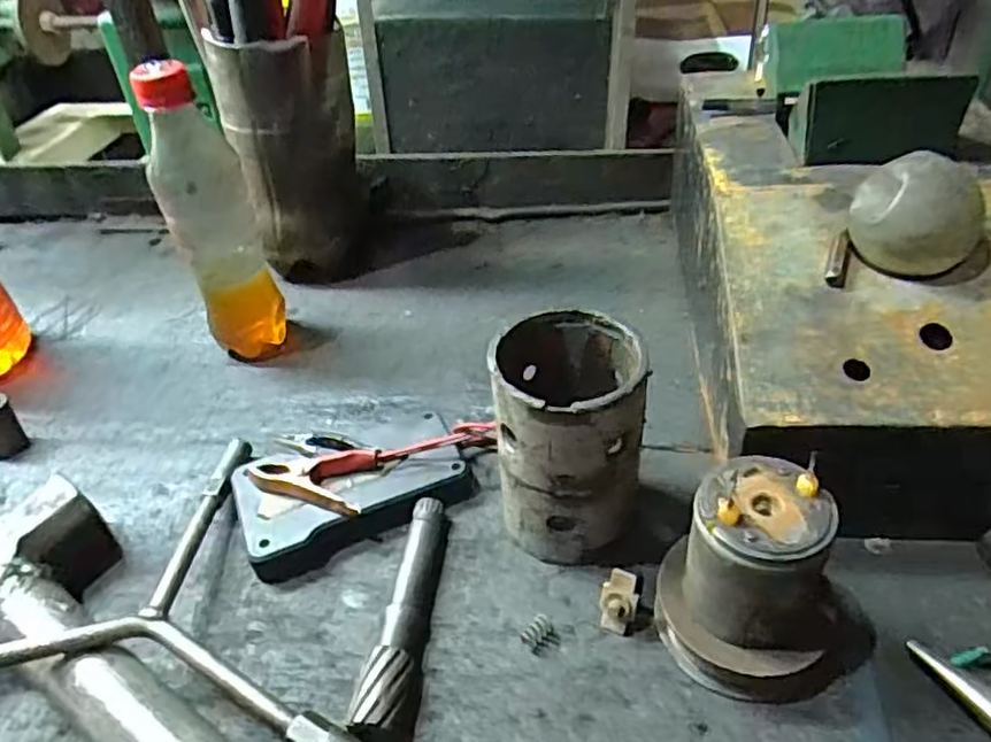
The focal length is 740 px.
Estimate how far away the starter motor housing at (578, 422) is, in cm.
35.0
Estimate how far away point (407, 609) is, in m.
0.330
